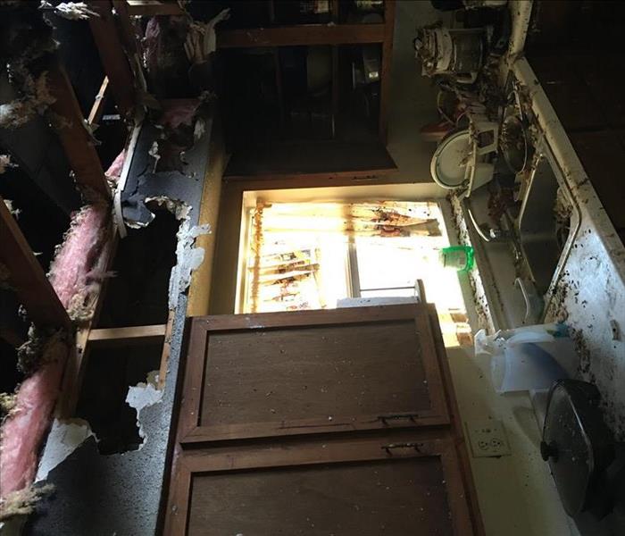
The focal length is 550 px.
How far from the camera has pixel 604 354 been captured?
158 centimetres

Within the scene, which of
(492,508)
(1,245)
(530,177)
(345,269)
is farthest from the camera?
(345,269)

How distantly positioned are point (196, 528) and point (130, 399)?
426 mm

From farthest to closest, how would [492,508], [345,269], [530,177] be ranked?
1. [345,269]
2. [530,177]
3. [492,508]

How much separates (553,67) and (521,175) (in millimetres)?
424

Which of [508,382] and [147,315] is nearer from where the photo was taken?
[508,382]

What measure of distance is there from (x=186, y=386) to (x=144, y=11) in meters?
1.51

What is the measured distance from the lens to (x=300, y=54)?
264 centimetres

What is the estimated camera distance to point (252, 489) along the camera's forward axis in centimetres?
151

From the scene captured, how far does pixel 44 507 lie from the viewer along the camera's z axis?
1.45 m

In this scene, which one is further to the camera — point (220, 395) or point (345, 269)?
point (345, 269)

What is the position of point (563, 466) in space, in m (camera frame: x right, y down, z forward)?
(0.72, 0.57, 1.58)

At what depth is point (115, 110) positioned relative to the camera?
2721 mm

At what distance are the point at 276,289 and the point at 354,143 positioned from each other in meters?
0.88

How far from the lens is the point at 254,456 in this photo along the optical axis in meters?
1.56

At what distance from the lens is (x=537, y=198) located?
214 centimetres

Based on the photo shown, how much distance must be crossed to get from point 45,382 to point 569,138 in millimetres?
1852

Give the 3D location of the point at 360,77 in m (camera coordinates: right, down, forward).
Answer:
(0.23, -0.93, 2.67)

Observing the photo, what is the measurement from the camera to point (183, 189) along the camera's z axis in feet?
7.16

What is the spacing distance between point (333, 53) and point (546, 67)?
920 mm

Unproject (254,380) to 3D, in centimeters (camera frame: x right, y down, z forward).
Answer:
(-18, 35, 169)

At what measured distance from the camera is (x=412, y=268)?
2578 millimetres

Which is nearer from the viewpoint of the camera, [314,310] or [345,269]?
[314,310]
